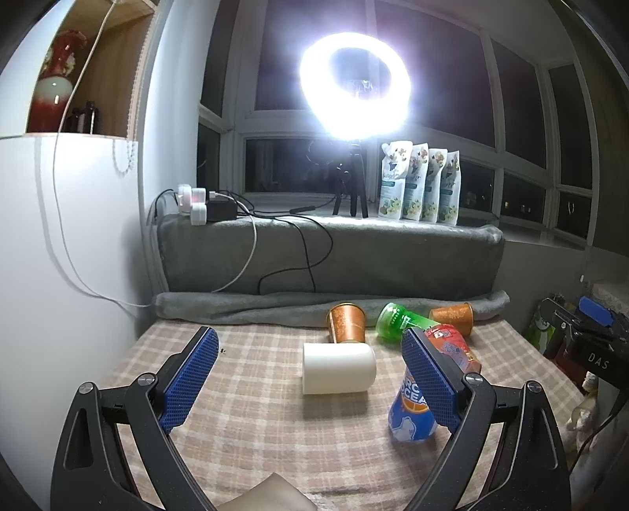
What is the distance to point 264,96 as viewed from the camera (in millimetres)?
1006

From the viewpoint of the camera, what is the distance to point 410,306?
464 mm

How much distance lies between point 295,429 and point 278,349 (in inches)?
6.60

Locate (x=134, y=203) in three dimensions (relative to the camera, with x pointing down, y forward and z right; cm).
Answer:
(-12.8, 41.9, -38.7)

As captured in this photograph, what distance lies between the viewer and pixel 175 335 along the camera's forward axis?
0.405m

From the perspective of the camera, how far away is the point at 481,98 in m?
0.989

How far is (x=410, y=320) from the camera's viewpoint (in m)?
0.390

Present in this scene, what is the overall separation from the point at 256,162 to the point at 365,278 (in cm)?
95.1

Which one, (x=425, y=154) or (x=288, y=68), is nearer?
(x=425, y=154)

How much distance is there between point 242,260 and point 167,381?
42.4cm

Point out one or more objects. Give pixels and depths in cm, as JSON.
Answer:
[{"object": "smooth white cylindrical cup", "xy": [338, 367], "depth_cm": 28.4}]

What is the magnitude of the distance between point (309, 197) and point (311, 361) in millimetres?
1028

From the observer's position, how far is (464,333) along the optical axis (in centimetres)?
38.8

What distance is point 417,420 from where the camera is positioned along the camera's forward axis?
0.645 feet

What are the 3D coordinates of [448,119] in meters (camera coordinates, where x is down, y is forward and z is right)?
(-0.823, 1.056, 0.800)

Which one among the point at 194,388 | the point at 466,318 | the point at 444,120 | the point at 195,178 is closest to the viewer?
the point at 194,388

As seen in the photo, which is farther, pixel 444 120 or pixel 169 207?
pixel 444 120

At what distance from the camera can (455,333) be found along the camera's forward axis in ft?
0.994
